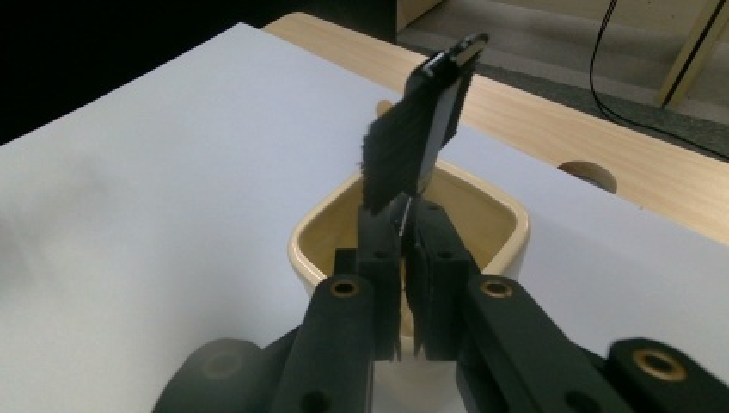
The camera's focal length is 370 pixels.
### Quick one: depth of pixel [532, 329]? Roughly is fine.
6 cm

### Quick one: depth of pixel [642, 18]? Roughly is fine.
108 cm

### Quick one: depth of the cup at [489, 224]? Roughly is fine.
17 cm

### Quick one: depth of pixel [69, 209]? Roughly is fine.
37 cm

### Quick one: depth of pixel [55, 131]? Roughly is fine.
47 cm

